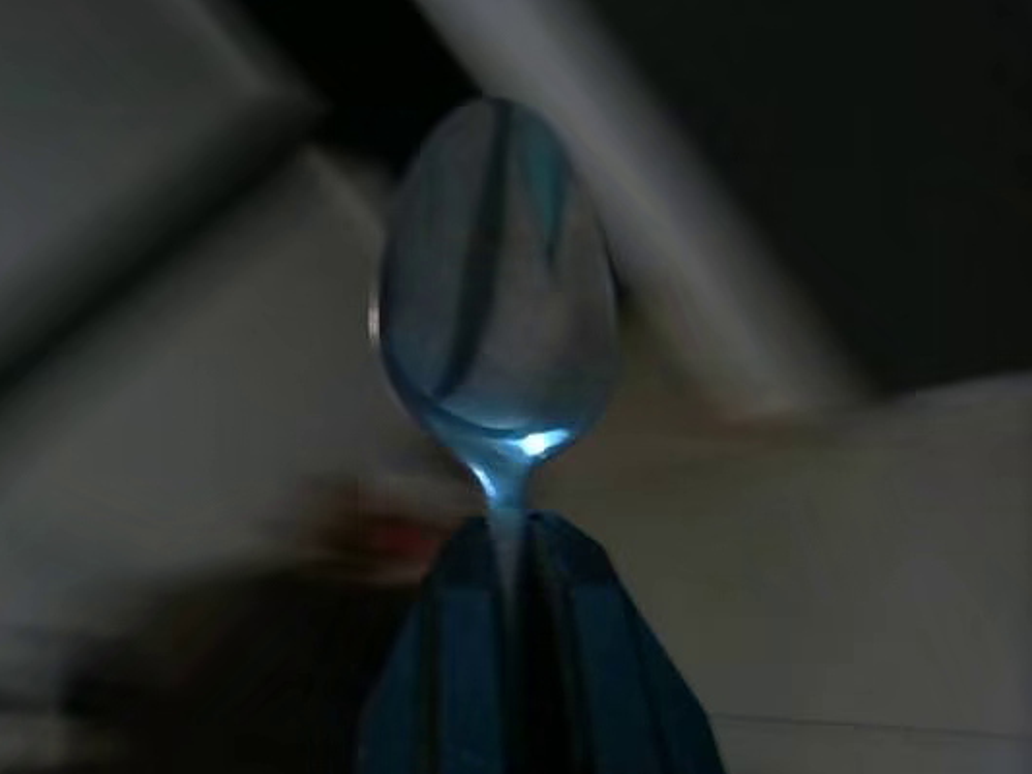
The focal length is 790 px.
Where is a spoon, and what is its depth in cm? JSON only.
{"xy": [492, 312], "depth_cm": 12.8}
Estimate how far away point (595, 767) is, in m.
0.071
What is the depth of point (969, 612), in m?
0.869
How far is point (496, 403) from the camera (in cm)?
12.7
